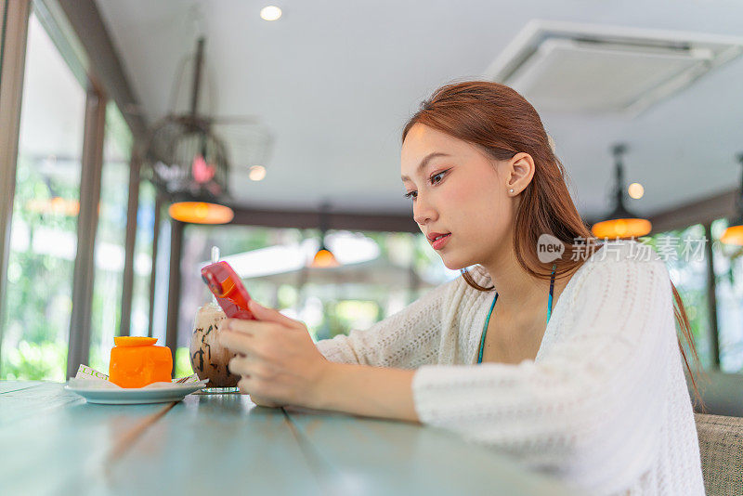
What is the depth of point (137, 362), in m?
1.06
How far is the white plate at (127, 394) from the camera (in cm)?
94.2
